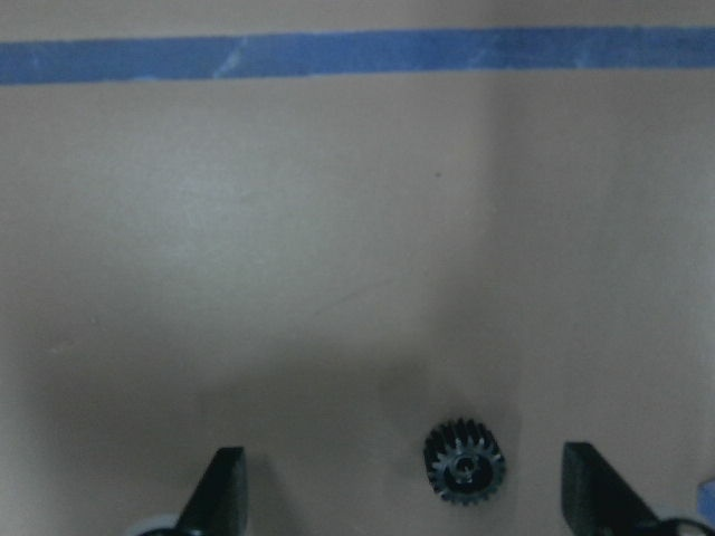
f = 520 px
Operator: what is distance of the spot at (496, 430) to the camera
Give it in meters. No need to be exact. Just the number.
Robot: 0.15
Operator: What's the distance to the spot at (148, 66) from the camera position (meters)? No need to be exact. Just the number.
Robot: 0.13
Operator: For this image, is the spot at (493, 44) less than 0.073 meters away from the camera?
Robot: Nope
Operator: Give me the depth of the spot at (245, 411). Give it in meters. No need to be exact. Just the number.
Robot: 0.15
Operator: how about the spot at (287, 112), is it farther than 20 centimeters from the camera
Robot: Nope
